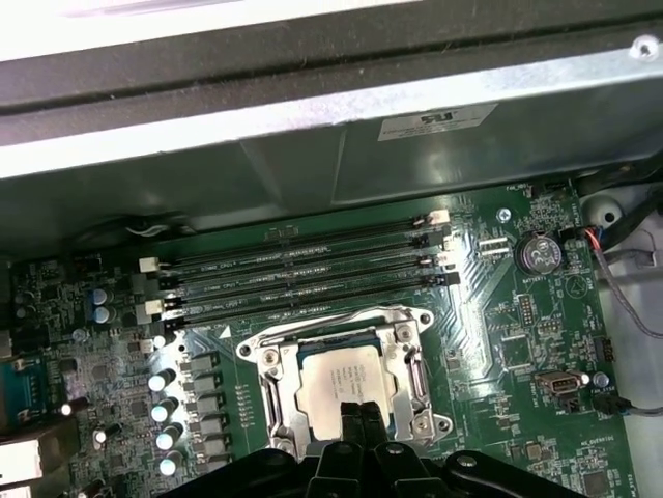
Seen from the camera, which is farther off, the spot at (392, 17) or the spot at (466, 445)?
The spot at (466, 445)
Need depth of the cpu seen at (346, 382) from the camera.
8.0 inches
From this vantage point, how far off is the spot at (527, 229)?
8.7 inches
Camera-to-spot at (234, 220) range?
8.0 inches
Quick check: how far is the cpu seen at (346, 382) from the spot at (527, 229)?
5.0 inches
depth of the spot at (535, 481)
3.7 inches
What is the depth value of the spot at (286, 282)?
8.4 inches
